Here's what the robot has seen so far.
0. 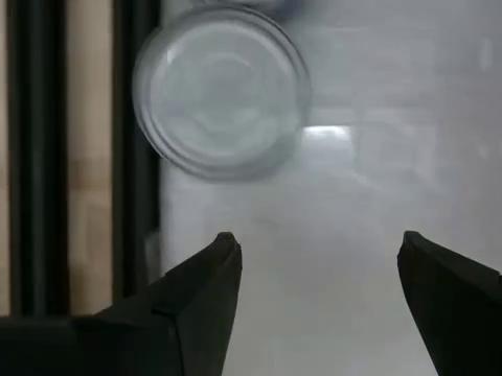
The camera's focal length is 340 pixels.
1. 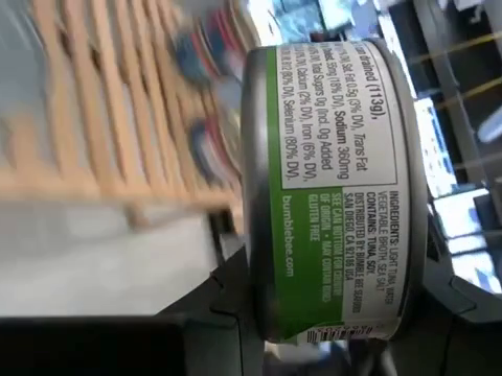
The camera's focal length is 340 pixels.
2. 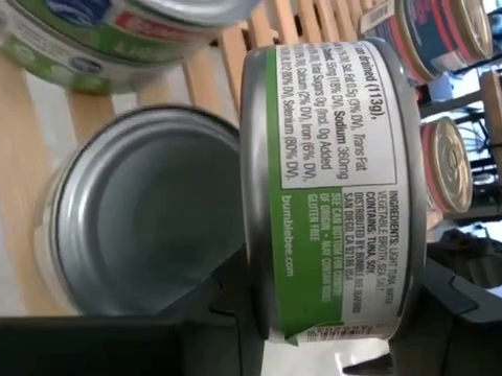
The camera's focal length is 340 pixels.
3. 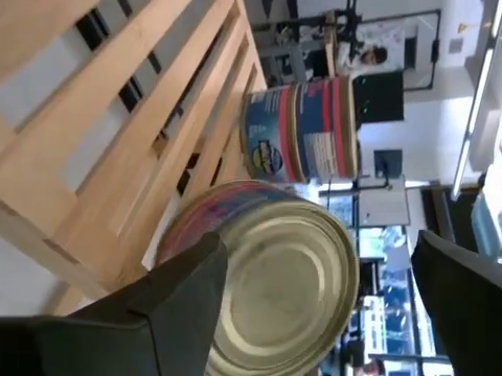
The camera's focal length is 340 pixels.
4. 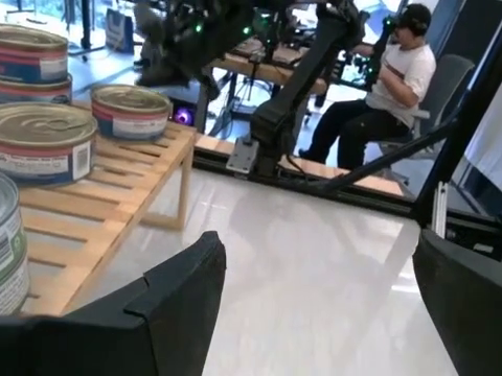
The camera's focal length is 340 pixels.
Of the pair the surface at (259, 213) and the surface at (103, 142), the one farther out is the surface at (259, 213).
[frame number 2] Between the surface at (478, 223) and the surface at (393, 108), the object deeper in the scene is the surface at (478, 223).
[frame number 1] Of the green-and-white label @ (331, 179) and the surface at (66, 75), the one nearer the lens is the green-and-white label @ (331, 179).
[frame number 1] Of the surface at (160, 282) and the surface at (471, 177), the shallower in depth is the surface at (160, 282).
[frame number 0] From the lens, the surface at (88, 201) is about 21 cm away.
